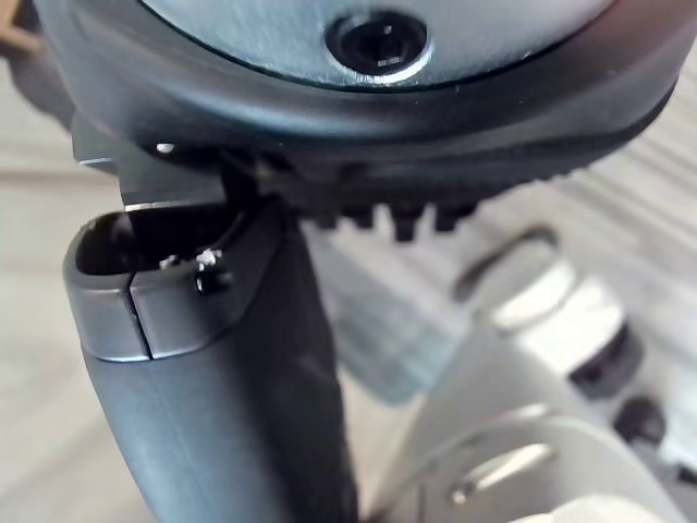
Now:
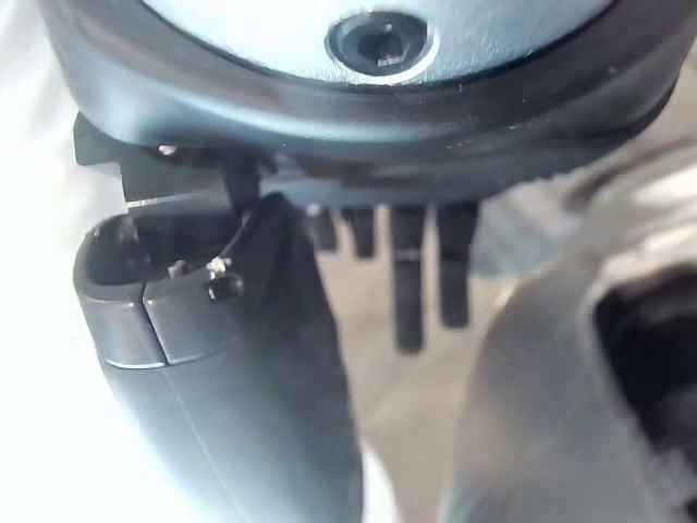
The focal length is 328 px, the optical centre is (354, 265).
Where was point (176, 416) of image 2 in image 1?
moved
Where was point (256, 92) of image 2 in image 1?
moved
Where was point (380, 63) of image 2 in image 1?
moved
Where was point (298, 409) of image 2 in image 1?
moved
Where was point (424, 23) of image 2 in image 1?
moved
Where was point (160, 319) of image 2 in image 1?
moved
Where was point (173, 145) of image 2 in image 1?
moved
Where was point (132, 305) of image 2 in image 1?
moved
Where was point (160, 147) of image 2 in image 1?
moved
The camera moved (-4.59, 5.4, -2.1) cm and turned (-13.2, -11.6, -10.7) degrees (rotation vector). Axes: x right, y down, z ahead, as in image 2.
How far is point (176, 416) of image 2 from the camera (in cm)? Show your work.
In image 1: it moved, so can't triangulate
Depth: about 5.7 cm
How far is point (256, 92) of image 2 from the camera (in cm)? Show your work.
In image 1: it moved, so can't triangulate
Depth: about 4.7 cm
